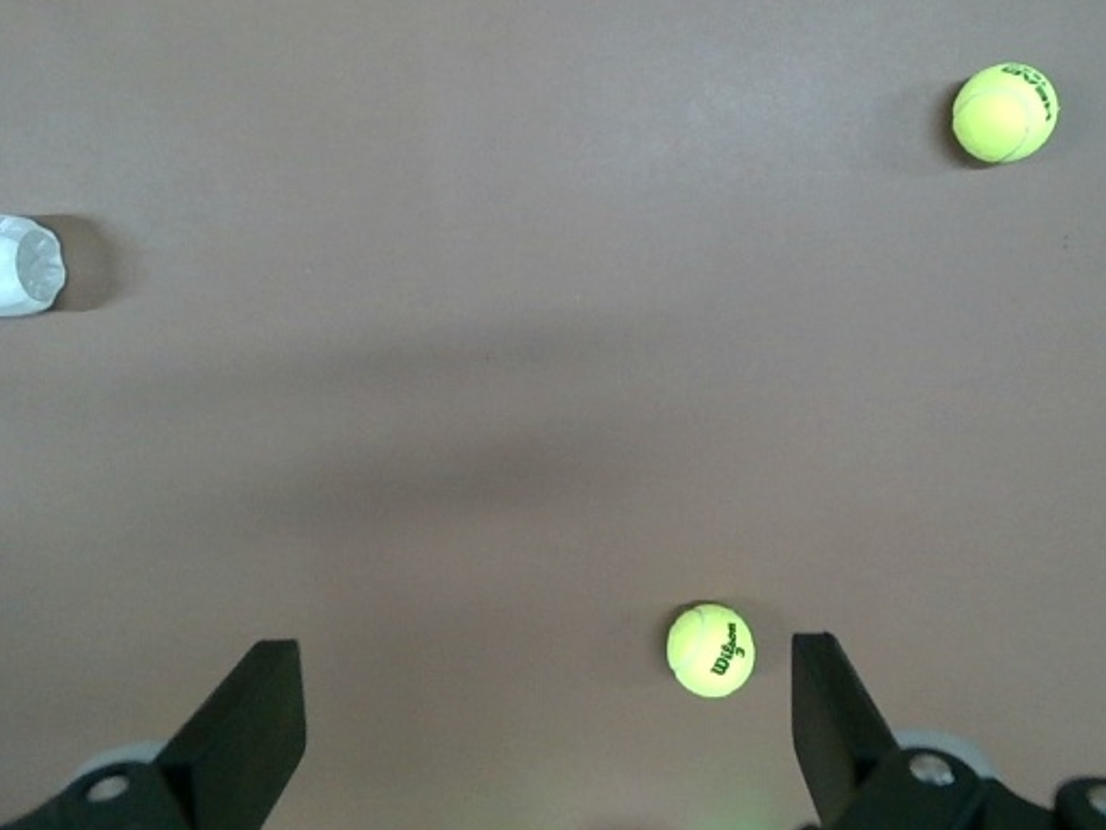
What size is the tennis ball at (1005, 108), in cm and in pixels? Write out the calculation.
Actual size ≈ 6.6 cm
Opposite edges: (1005, 63), (1005, 162)
Size in the image = 162 - 63 = 99 px
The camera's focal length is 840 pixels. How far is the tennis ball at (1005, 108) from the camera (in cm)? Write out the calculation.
Distance from the camera = focal length * actual size / size in the image = 840 * 6.6 / 99 = 56.0 cm
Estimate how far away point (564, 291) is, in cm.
63.9
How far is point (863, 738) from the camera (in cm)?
11.5
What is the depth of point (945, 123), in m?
0.61
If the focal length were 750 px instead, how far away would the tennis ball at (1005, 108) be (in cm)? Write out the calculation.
Distance from the camera = focal length * actual size / size in the image = 750 * 6.6 / 99 = 50.0 cm
